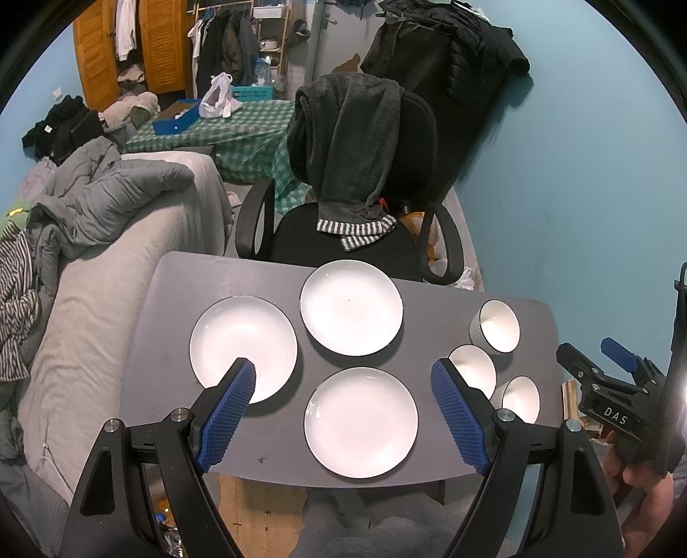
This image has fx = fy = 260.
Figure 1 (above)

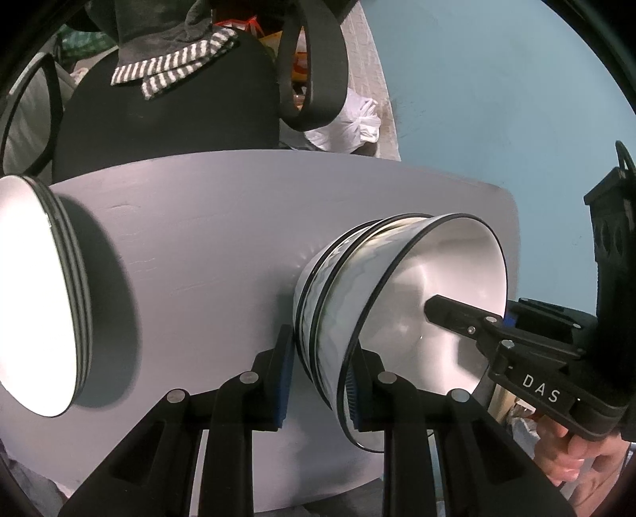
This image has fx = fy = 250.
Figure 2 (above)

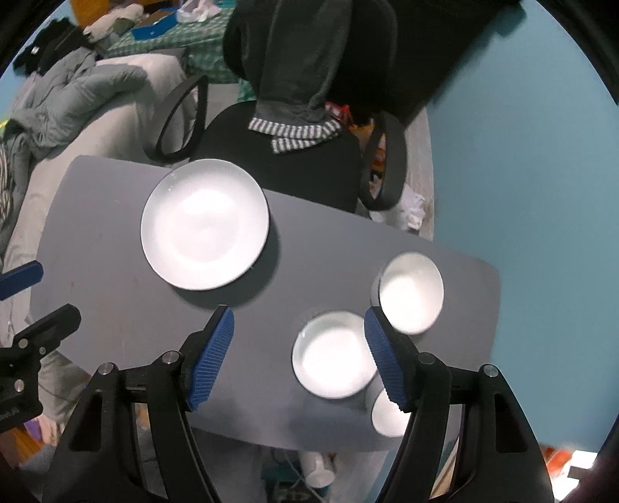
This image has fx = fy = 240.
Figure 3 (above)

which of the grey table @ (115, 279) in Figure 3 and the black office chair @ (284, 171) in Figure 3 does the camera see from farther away black office chair
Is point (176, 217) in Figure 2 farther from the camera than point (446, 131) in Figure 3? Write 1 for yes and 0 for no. 0
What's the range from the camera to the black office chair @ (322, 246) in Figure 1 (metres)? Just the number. 0.761
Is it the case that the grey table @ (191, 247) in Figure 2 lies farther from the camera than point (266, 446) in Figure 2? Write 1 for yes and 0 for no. 0
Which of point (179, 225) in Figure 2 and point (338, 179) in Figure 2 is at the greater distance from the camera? point (338, 179) in Figure 2
